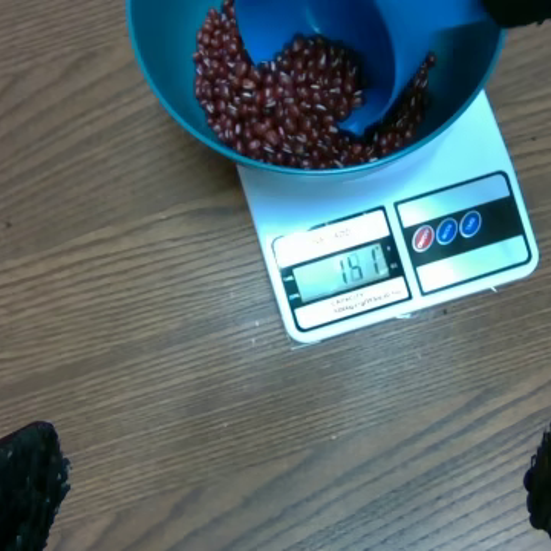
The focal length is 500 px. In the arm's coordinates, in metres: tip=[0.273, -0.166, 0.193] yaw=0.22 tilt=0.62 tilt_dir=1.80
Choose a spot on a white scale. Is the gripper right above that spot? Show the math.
White scale: at (389, 242)
Spot straight below the gripper: (305, 388)
Offset right in the picture ~ 0.046 m
Offset up in the picture ~ 0.083 m
Picture right, in the arm's axes = (cos(yaw), sin(yaw)) = (cos(0.22), sin(0.22)) = (0.976, 0.218)
Picture up, in the arm's axes = (-sin(yaw), cos(yaw)) = (-0.218, 0.976)
Move = offset right * picture right + offset up * picture up = 0.046 * (0.976, 0.218) + 0.083 * (-0.218, 0.976) = (0.027, 0.091) m
New position = tip + move = (0.273, -0.166) + (0.027, 0.091) = (0.300, -0.075) m
Length of the move = sqrt(0.027**2 + 0.091**2) = 0.095 m
Lined up (within 0.02 m)? 0.095 >= 0.02, so no
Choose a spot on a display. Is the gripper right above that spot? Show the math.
Display: at (352, 268)
Spot straight below the gripper: (305, 388)
Offset right in the picture ~ 0.025 m
Offset up in the picture ~ 0.068 m
Picture right, in the arm's axes = (cos(yaw), sin(yaw)) = (cos(0.22), sin(0.22)) = (0.976, 0.218)
Picture up, in the arm's axes = (-sin(yaw), cos(yaw)) = (-0.218, 0.976)
Move = offset right * picture right + offset up * picture up = 0.025 * (0.976, 0.218) + 0.068 * (-0.218, 0.976) = (0.010, 0.072) m
New position = tip + move = (0.273, -0.166) + (0.010, 0.072) = (0.283, -0.094) m
Length of the move = sqrt(0.010**2 + 0.072**2) = 0.073 m
Lined up (within 0.02 m)? 0.073 >= 0.02, so no
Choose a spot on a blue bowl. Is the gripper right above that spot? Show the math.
Blue bowl: at (169, 28)
Spot straight below the gripper: (305, 388)
Offset right in the picture ~ -0.076 m
Offset up in the picture ~ 0.192 m
Picture right, in the arm's axes = (cos(yaw), sin(yaw)) = (cos(0.22), sin(0.22)) = (0.976, 0.218)
Picture up, in the arm's axes = (-sin(yaw), cos(yaw)) = (-0.218, 0.976)
Move = offset right * picture right + offset up * picture up = -0.076 * (0.976, 0.218) + 0.192 * (-0.218, 0.976) = (-0.116, 0.171) m
New position = tip + move = (0.273, -0.166) + (-0.116, 0.171) = (0.157, 0.005) m
Length of the move = sqrt((-0.116)**2 + 0.171**2) = 0.207 m
Lined up (within 0.02 m)? 0.207 >= 0.02, so no
